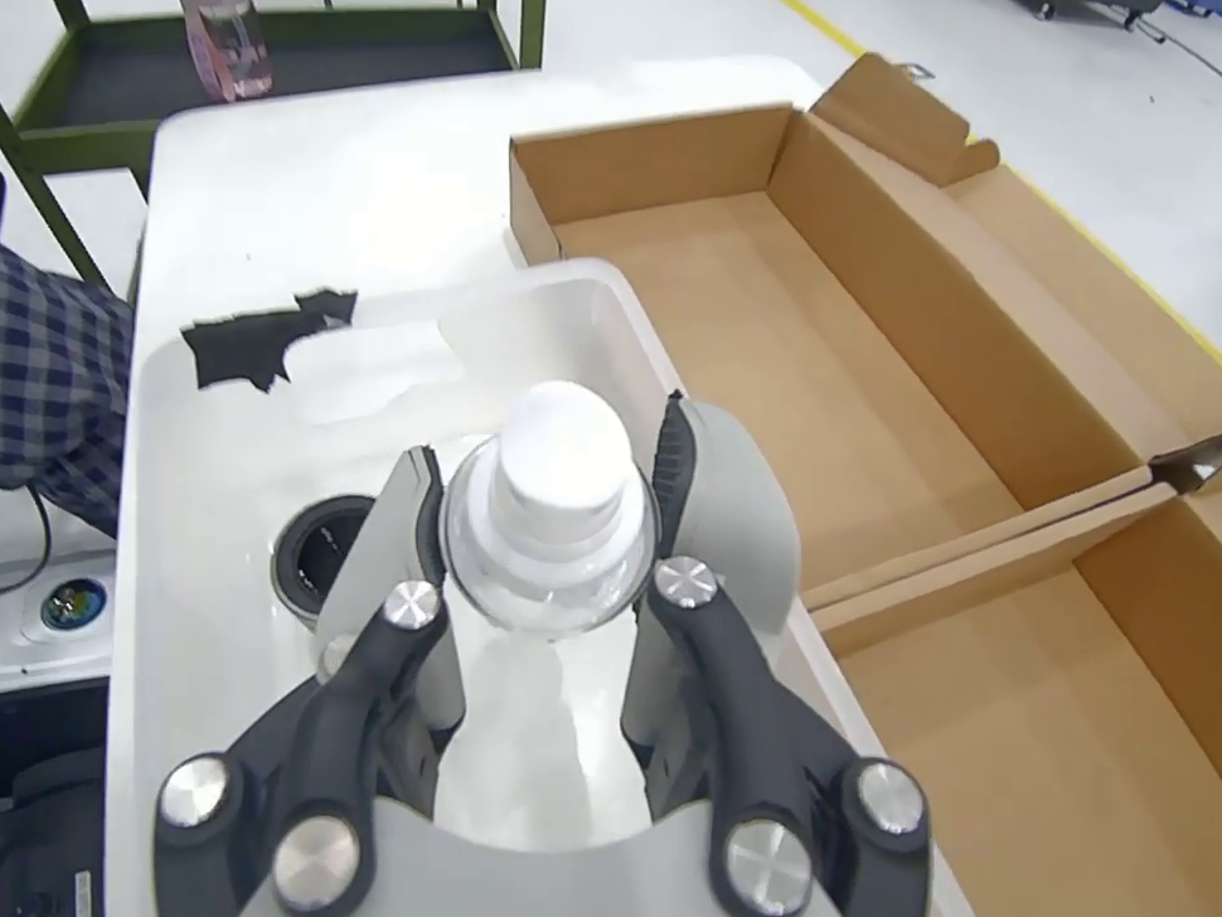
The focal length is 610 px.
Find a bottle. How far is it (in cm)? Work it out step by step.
Position in the image: (217, 1)
Edge pixels: (184, 14), (251, 0)
Size in the image = sqrt((251 - 184)^2 + (14 - 0)^2) = 68 px
Real size ≈ 8.7 cm
Depth = focal length * real size / size in the image = 610 * 8.7 / 68 = 78.0 cm
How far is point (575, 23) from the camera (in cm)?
202.3
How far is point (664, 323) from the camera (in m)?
0.377
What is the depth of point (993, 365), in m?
0.314
